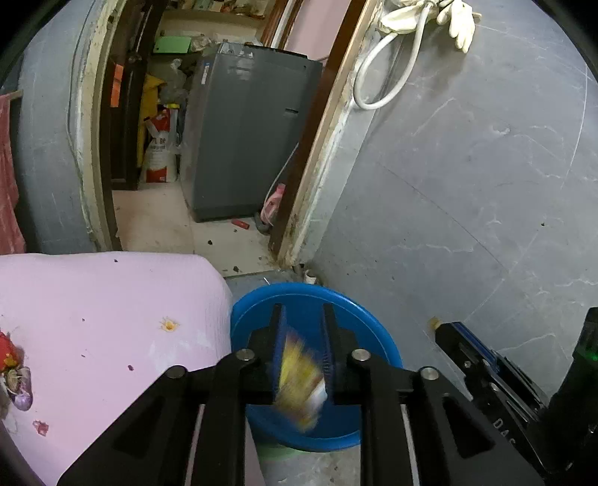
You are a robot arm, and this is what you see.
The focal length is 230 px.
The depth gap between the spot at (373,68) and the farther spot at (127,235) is three hundred thirty-six millimetres.
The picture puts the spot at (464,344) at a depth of one hundred seventeen millimetres.
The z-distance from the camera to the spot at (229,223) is one thousand one hundred twenty-eight millimetres.
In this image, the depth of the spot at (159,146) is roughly one thousand ninety-four millimetres.
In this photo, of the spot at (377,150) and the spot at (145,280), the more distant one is the spot at (377,150).
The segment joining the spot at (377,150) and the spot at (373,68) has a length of two hundred eighty-one millimetres.
